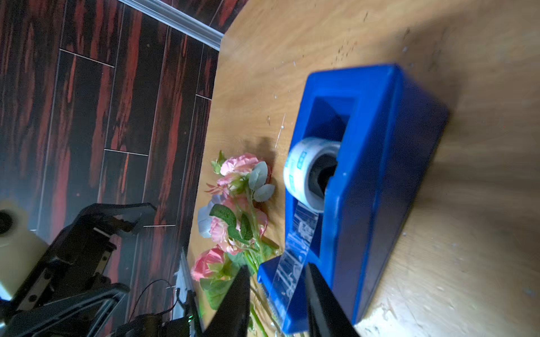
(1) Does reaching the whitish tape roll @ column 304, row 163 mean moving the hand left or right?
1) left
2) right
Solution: 2)
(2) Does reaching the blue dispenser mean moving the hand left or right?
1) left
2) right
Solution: 2)
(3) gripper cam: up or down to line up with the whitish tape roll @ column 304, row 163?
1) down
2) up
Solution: 2)
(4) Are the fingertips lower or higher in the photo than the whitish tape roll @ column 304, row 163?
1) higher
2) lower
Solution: 2)
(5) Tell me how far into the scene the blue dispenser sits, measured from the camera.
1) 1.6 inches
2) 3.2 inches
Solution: 2)
